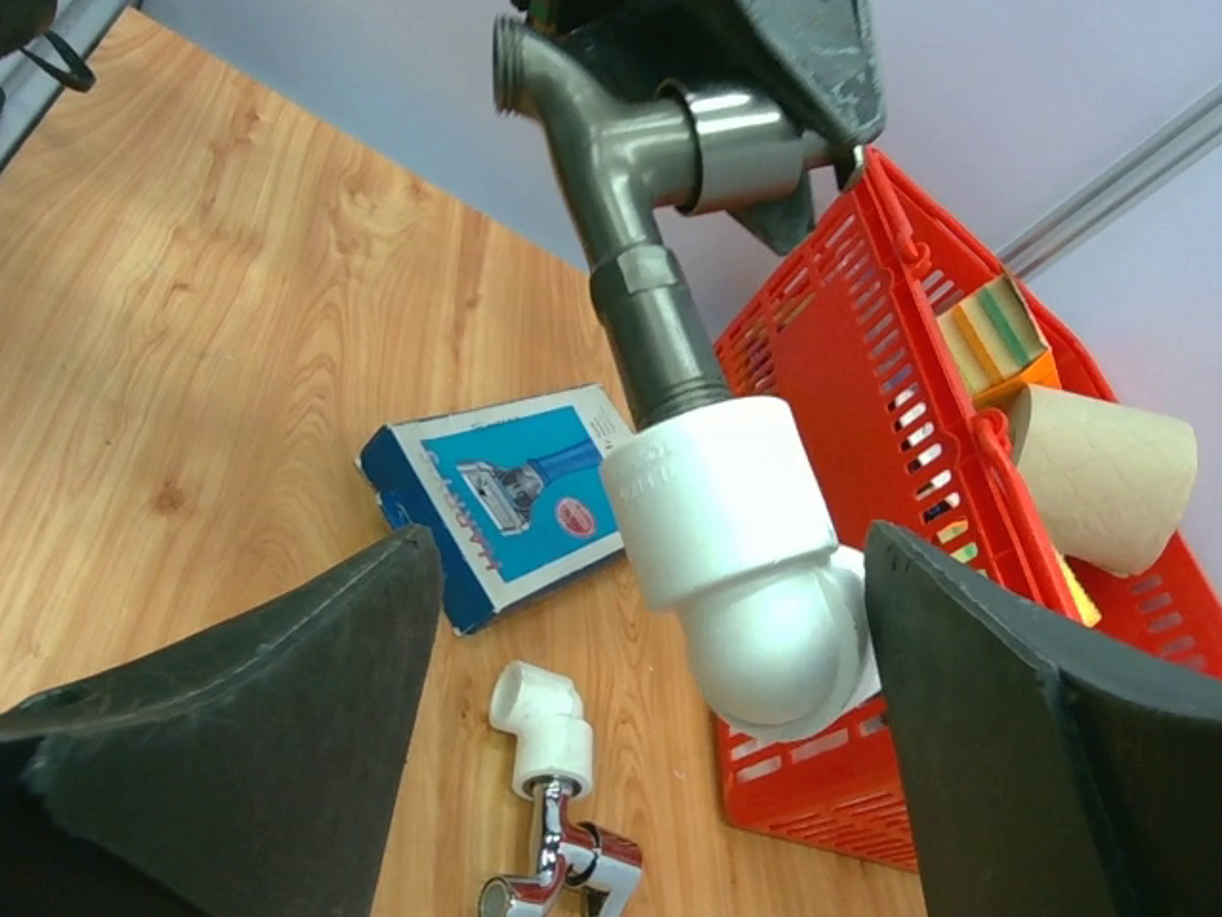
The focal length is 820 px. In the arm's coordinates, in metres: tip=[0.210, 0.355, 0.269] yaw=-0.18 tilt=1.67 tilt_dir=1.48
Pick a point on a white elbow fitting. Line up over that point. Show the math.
White elbow fitting: at (739, 562)
Where the gripper would land: (617, 552)
Gap right in the picture ≈ 0.004 m
Gap up in the picture ≈ -0.017 m
Picture right, in the arm's axes = (cos(yaw), sin(yaw)) = (cos(-0.18), sin(-0.18)) = (0.984, -0.179)
Picture up, in the arm's axes = (-sin(yaw), cos(yaw)) = (0.179, 0.984)
Move = gap right * picture right + gap up * picture up = 0.004 * (0.984, -0.179) + (-0.017) * (0.179, 0.984) = (0.001, -0.017) m
Target = tip + move = (0.210, 0.355) + (0.001, -0.017) = (0.211, 0.338) m
Distance to move = sqrt(0.001^2 + (-0.017)^2) = 0.017 m
Lined up before the move (within 0.02 m)? 0.017 < 0.02, so yes
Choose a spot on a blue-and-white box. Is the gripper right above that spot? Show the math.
Blue-and-white box: at (482, 472)
Where the gripper would land: (617, 552)
Gap right in the picture ≈ 0.066 m (measured in the arm's xy plane; from this camera angle, the point appears left of the landing spot)
Gap up in the picture ≈ 0.231 m
Picture right, in the arm's axes = (cos(yaw), sin(yaw)) = (cos(-0.18), sin(-0.18)) = (0.984, -0.179)
Picture up, in the arm's axes = (-sin(yaw), cos(yaw)) = (0.179, 0.984)
Move = gap right * picture right + gap up * picture up = 0.066 * (0.984, -0.179) + 0.231 * (0.179, 0.984) = (0.106, 0.215) m
Target = tip + move = (0.210, 0.355) + (0.106, 0.215) = (0.316, 0.570) m
Distance to move = sqrt(0.106^2 + 0.215^2) = 0.240 m
Lined up (within 0.02 m)? 0.240 >= 0.02, so no
